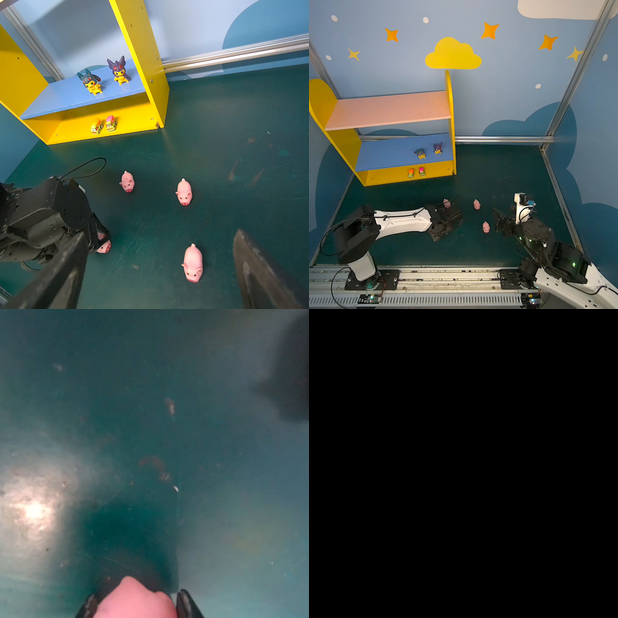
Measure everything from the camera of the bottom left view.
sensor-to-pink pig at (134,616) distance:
0.082 m
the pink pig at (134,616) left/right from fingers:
0.001 m to the left
